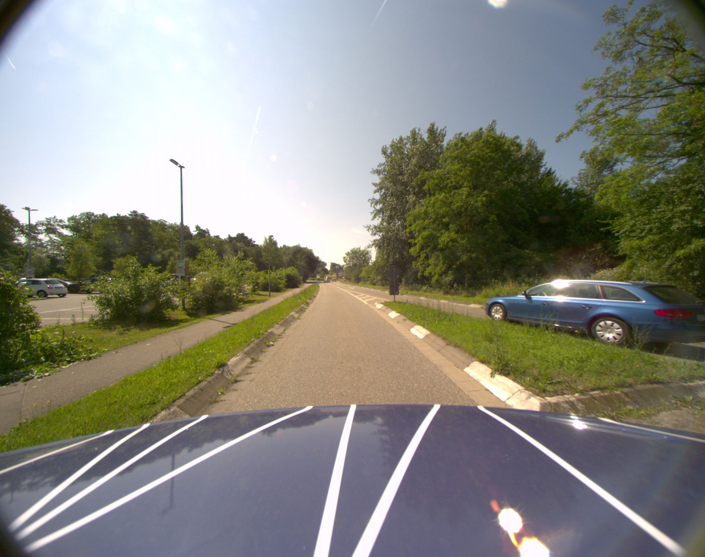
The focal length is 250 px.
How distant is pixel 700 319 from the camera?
13.7 ft

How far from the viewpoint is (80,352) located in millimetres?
5961

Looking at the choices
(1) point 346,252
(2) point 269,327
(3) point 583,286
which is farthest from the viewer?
(1) point 346,252

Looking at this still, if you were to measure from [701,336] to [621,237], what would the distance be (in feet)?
21.5

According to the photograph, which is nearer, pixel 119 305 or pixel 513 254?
pixel 119 305

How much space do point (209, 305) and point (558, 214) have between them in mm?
28286

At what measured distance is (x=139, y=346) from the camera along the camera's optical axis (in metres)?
7.10

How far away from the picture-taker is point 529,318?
6.77m

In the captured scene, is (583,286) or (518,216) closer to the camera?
(583,286)

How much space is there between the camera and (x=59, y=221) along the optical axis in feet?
238

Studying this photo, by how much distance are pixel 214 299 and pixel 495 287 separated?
17806mm

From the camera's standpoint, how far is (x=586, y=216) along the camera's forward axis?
1861 cm

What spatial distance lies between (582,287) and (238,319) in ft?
58.1

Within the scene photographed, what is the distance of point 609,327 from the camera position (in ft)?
17.0

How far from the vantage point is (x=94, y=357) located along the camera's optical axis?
19.9 feet

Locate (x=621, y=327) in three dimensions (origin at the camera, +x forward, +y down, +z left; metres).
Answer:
(5.02, 0.93, -5.42)

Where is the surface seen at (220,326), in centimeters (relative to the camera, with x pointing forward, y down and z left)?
(976, 177, 527)

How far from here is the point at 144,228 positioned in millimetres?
69592

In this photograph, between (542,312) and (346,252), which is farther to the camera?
(346,252)

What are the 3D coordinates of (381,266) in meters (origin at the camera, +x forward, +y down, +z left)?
(35.34, -2.05, -3.89)

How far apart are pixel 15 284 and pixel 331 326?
291 inches

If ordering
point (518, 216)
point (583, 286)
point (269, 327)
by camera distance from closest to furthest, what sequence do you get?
point (269, 327) → point (583, 286) → point (518, 216)

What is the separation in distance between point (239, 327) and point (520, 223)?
23217 mm
